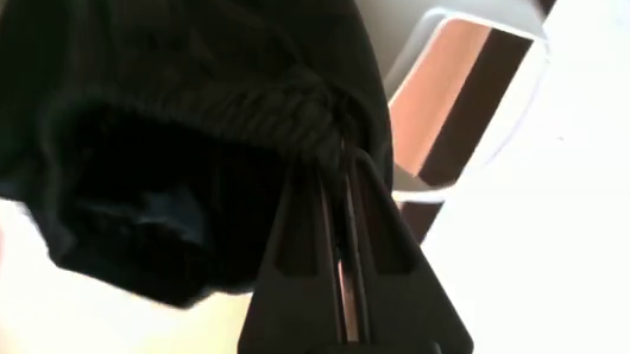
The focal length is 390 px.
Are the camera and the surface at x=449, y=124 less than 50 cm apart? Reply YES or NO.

NO.

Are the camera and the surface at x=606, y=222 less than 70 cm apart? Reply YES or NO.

YES.

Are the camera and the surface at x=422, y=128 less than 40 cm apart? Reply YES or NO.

NO.

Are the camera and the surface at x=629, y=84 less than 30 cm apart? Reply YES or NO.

NO.

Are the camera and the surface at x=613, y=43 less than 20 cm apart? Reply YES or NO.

NO.

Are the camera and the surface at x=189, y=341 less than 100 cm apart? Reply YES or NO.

YES.

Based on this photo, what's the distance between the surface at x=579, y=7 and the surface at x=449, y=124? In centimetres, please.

26.1

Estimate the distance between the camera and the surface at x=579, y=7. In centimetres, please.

57.3

